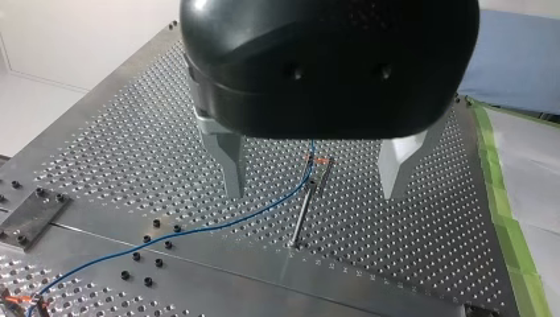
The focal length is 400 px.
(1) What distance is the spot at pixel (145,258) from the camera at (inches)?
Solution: Around 20.8 in
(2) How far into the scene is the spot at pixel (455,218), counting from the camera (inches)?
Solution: Around 27.4 in
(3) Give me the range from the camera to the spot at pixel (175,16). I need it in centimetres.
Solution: Around 156.9 cm
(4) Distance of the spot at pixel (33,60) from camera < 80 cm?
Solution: No
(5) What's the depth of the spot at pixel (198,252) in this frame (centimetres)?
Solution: Around 55.0 cm
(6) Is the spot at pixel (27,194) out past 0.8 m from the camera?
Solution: No
